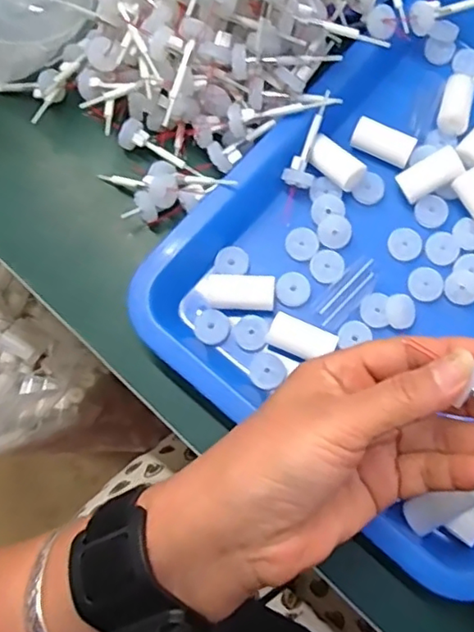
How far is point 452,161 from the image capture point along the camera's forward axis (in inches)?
13.99

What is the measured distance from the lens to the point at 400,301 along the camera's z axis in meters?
0.350

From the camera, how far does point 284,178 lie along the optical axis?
37.6 cm

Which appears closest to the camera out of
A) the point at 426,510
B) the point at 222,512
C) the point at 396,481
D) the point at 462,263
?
the point at 222,512

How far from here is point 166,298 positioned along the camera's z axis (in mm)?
360

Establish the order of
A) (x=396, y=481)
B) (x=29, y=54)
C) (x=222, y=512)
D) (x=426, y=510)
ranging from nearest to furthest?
1. (x=222, y=512)
2. (x=396, y=481)
3. (x=426, y=510)
4. (x=29, y=54)

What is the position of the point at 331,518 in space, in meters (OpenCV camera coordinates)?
(0.040, 0.082, 0.243)

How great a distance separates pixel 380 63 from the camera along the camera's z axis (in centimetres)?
40.5

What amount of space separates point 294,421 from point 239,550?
5.3 cm

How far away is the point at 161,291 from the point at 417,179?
0.175 m

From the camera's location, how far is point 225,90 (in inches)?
14.78

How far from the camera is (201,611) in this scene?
0.243 meters

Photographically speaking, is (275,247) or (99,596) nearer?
(99,596)

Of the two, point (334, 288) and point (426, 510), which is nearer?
point (426, 510)

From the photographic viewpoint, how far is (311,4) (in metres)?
0.337

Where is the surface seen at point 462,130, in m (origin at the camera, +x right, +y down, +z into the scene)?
(0.149, -0.122, 0.372)

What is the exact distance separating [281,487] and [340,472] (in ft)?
0.076

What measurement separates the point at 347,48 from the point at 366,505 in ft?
0.951

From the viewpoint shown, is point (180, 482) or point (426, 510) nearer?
point (180, 482)

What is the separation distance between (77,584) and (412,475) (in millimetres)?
142

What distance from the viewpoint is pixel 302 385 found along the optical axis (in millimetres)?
251

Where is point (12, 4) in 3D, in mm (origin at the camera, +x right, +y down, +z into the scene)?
(-142, -200, 385)

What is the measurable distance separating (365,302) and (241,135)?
0.437 ft
